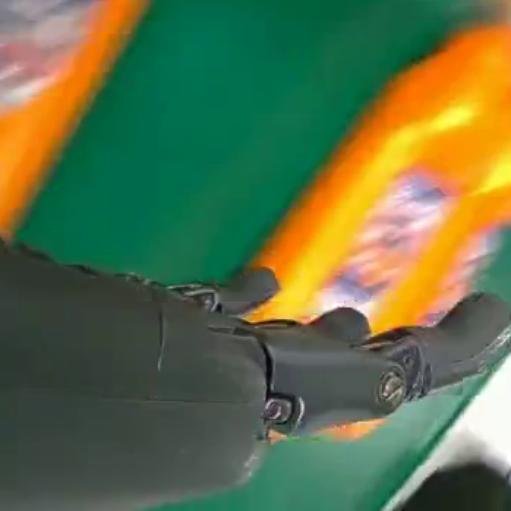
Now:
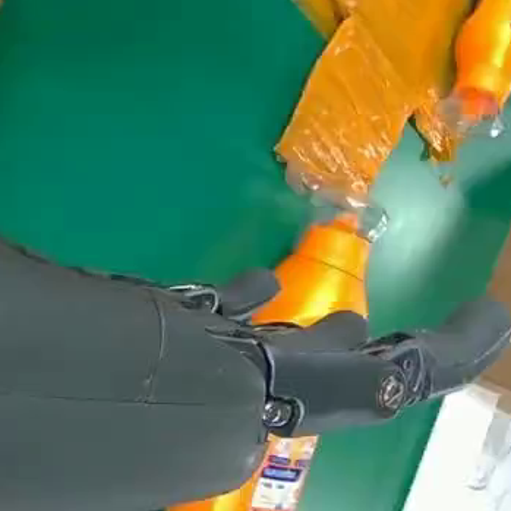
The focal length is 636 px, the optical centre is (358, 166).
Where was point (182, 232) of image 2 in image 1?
[377, 67]
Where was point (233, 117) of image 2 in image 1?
out of view
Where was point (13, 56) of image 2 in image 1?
out of view
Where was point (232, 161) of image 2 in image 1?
[440, 1]
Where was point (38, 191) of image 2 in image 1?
[253, 5]
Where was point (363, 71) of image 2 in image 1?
out of view
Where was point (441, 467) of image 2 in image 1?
out of view
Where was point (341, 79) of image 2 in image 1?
out of view
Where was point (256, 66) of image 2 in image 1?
out of view
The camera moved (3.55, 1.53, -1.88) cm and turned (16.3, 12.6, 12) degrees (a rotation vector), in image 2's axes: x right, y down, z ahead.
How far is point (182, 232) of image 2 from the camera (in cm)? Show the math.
Same point in image 1: (377, 67)
Lens distortion: small
Without the rotation = (377, 67) rotated by (-16.3, -12.6, -12) degrees = (234, 262)
Shift in x = 234 - 182 = 52 px
Pixels from centre = 234 - 358 = -124 px
Depth = (focal length × move right - pixels from centre × move ahead) / shift = (636 × 3.55 - (-124) × (-1.88)) / 52 = (2257.8 - 233.12) / 52 = 2024.68 / 52 = 38.9 cm
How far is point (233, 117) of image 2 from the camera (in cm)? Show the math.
Same point in image 1: out of view, so can't triangulate
Estimated depth ≈ 40.8 cm
